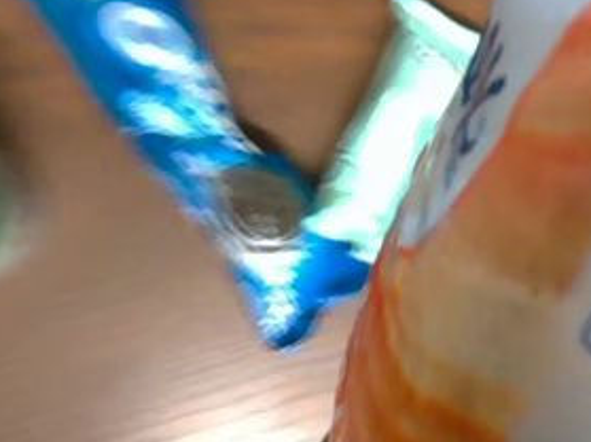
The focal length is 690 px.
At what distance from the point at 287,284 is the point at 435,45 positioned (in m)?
0.13

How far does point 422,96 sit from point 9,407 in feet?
0.74

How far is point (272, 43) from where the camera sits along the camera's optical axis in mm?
333

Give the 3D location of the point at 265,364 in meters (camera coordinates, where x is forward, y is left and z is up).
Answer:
(0.342, 0.012, -0.068)

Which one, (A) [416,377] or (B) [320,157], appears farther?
(B) [320,157]

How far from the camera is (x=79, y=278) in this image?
0.33 metres

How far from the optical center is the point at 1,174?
0.31 m

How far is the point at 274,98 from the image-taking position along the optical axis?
33.5cm

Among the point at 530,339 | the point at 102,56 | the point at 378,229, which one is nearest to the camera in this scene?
the point at 530,339

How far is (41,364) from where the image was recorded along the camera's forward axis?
332 millimetres

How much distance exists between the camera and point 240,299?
13.36 inches

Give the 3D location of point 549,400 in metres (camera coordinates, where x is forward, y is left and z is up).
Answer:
(0.053, -0.020, -0.015)

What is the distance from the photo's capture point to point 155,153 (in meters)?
0.30

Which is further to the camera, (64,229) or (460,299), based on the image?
(64,229)

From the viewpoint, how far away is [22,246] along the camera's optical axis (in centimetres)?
32.8

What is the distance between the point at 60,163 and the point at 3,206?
0.04m

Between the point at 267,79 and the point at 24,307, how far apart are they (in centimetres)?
14.6

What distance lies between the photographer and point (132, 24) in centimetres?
30.0

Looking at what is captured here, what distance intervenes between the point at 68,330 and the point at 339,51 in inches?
6.97

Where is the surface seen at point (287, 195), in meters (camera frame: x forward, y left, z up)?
(0.311, 0.002, 0.011)

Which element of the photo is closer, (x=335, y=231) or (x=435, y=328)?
(x=435, y=328)

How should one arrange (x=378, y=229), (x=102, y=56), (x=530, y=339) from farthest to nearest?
(x=378, y=229), (x=102, y=56), (x=530, y=339)

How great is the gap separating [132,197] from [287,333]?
93 mm
